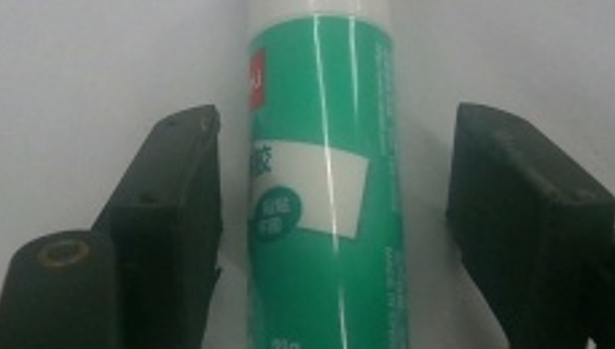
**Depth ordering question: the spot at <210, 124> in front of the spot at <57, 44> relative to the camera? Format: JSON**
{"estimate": true}

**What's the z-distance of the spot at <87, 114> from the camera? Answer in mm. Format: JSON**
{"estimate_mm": 115}

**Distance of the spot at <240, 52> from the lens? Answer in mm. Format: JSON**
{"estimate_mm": 118}

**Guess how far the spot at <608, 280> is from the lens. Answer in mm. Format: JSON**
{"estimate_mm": 70}

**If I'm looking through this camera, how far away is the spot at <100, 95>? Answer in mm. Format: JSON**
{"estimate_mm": 116}

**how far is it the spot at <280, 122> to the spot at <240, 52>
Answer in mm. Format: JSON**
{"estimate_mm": 34}

